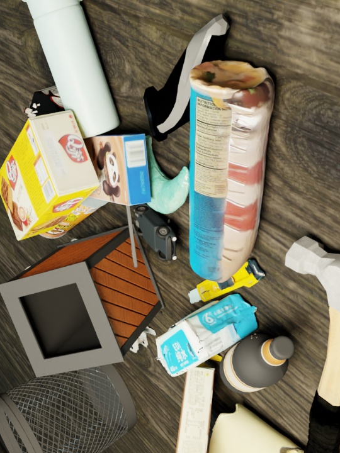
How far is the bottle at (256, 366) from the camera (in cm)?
64.9
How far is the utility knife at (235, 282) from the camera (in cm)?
73.5
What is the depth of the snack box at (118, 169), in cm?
76.9
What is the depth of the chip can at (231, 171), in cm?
59.1
